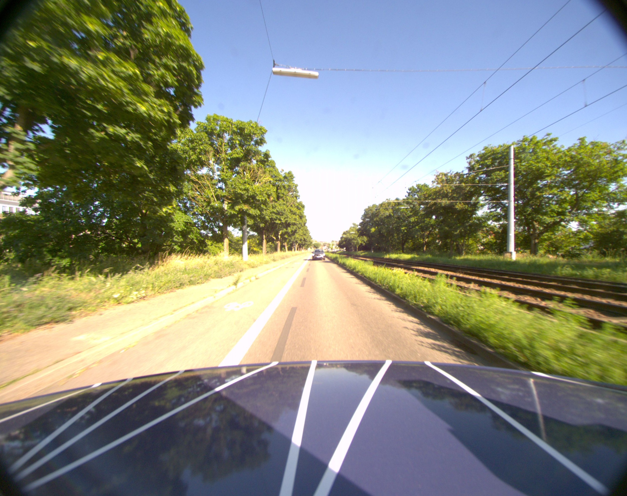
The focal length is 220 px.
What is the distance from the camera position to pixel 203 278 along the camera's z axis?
9781mm

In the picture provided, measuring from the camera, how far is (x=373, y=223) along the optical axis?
5719 centimetres

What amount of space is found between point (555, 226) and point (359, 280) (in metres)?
26.6

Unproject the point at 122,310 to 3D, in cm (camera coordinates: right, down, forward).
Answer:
(-513, 159, 587)

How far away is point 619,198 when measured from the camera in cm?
2157

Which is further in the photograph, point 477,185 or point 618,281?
point 477,185

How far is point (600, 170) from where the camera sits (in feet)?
60.5

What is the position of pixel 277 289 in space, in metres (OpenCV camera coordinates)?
(-1.62, 1.65, 9.45)

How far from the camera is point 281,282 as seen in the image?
1115 centimetres

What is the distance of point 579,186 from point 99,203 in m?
40.0

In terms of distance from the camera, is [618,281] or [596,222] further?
[596,222]

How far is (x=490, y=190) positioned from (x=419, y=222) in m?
18.8

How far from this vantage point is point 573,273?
9200 mm

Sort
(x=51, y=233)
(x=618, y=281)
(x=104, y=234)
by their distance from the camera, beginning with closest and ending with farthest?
(x=618, y=281) → (x=51, y=233) → (x=104, y=234)

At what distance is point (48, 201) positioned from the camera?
42.4ft

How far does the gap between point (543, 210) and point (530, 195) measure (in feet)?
7.45

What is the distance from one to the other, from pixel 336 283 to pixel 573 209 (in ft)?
91.0

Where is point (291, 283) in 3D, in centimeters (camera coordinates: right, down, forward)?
(-112, 160, 1062)

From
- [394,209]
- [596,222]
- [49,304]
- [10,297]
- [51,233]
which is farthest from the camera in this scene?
[394,209]

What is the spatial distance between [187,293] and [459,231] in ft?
92.6

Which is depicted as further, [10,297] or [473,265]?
[473,265]

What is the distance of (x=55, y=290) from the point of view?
252 inches

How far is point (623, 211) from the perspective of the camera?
19126 millimetres
